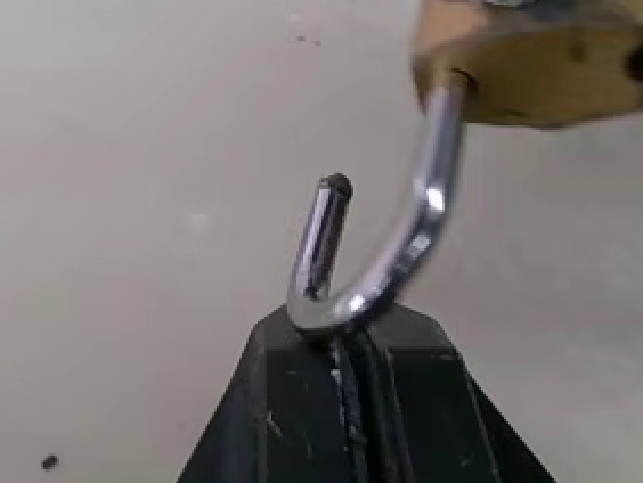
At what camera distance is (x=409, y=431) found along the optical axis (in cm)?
6.8

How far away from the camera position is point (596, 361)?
18.5 cm

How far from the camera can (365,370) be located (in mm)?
76

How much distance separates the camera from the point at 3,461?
15.8 centimetres

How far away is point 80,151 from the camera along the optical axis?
0.22 m

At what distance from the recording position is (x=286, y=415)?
0.232ft

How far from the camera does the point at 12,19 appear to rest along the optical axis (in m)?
0.26

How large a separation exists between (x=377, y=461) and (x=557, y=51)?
3.9 centimetres

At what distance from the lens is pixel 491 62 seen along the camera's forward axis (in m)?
0.08

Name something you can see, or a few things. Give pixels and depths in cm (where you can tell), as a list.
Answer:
- brass padlock (557, 48): 8.0 cm
- shackle (395, 238)

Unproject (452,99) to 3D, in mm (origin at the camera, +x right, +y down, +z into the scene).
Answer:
(11, -13, 81)

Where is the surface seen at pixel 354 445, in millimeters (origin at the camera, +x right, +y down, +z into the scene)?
(3, 16, 71)
